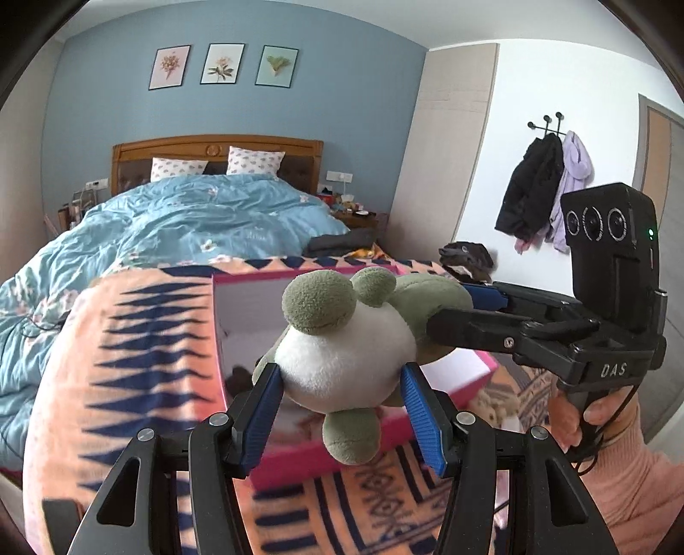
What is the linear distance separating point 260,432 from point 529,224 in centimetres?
155.9

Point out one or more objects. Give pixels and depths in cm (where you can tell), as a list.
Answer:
- dark plush toy (239, 377): 28.0 cm
- green plush frog (346, 354): 10.1 cm
- beige teddy (492, 403)

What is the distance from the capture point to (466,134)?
156.6 centimetres

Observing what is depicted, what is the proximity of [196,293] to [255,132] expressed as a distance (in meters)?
1.866

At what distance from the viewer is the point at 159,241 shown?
710mm

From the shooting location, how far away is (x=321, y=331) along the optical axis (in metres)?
0.100

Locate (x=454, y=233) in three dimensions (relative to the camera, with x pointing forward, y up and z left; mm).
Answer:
(1884, 530, -866)

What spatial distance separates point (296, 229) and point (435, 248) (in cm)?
137.2

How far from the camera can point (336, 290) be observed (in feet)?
0.320

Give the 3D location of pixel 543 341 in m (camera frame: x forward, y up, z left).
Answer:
(0.089, -0.017, -0.087)

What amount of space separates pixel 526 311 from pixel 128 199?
1.784 m

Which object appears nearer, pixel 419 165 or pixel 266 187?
pixel 266 187

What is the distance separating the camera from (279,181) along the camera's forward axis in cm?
165.1

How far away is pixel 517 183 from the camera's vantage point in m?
1.130

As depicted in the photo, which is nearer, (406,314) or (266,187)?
(406,314)

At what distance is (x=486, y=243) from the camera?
1637mm

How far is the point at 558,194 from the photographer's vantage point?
0.979 metres

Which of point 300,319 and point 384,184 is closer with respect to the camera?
point 300,319
